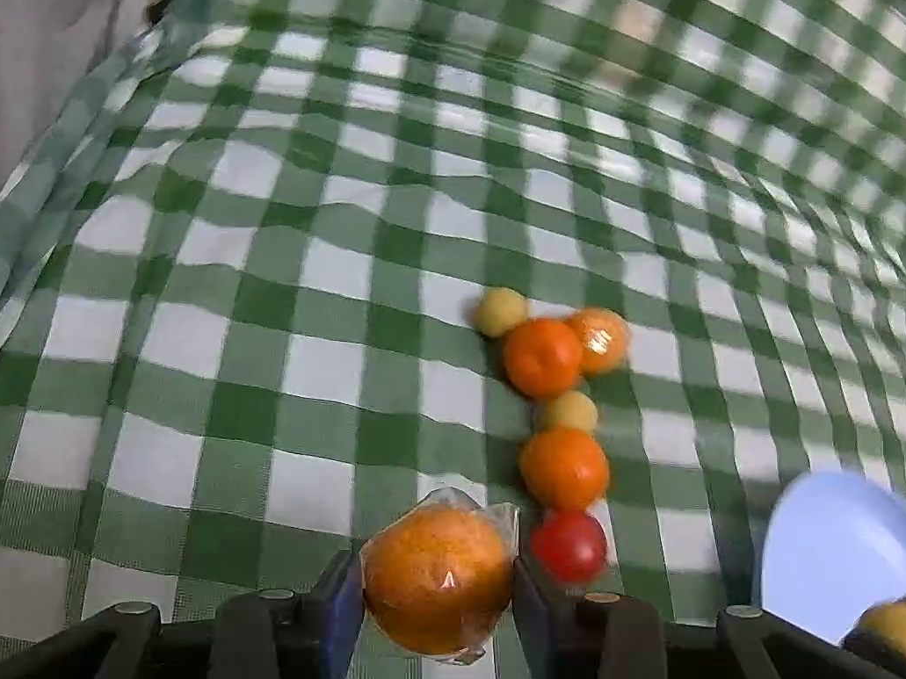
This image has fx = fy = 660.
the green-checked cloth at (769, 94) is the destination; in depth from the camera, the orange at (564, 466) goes farther
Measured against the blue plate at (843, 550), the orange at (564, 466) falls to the left in the image.
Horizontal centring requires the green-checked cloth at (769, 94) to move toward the left.
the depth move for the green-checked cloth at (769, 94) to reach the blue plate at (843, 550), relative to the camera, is closer
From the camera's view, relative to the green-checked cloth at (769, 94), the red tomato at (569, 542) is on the left.
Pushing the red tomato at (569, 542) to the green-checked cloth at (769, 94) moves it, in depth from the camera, farther
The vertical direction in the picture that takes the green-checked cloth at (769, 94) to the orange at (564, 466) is down.
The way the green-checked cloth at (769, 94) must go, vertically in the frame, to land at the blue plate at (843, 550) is down.
